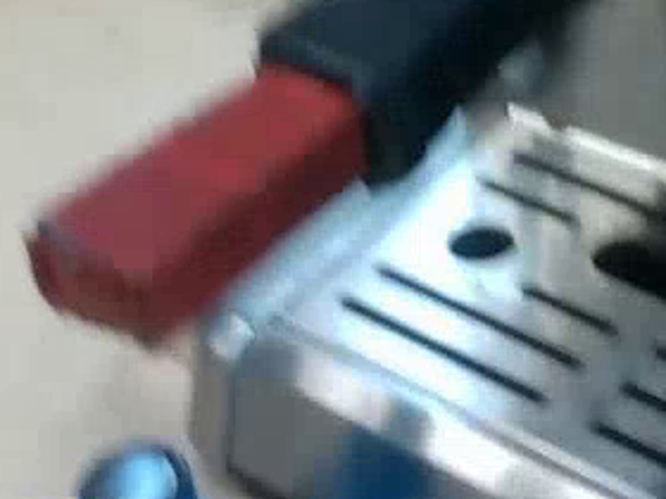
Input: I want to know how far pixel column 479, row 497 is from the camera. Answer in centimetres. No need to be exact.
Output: 34 centimetres, roughly.
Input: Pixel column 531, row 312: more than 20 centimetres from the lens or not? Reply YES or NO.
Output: YES
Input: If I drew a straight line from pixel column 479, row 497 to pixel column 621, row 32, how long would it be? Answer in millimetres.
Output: Roughly 143 millimetres.
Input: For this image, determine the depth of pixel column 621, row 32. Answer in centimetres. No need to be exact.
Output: It's about 40 centimetres away.
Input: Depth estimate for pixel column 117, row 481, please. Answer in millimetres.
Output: It's about 333 millimetres away.
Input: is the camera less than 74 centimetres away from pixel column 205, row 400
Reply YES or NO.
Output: YES
